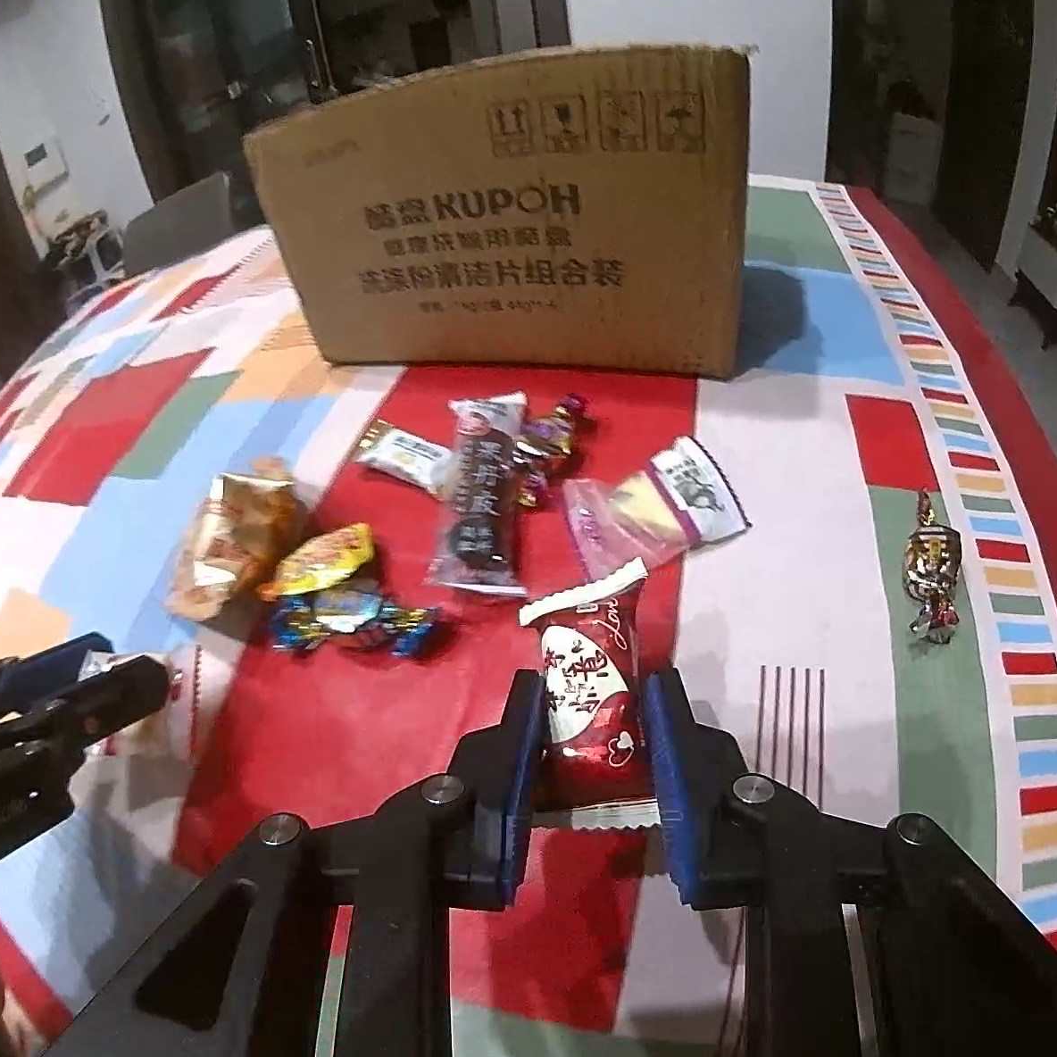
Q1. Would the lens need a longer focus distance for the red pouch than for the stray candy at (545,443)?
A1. no

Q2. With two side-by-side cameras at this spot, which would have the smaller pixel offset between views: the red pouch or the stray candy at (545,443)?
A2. the stray candy

